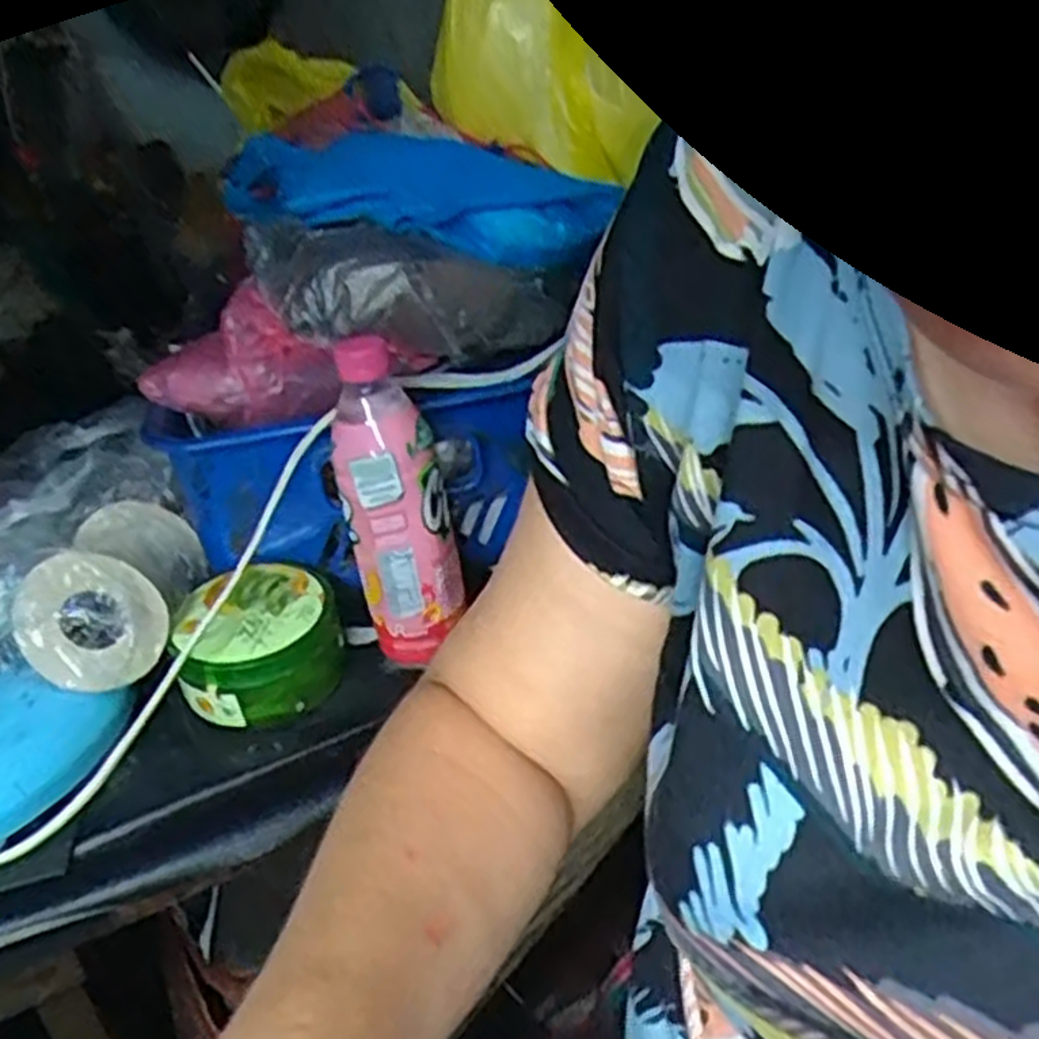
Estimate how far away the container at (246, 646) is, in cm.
60.8
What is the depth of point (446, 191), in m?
0.62
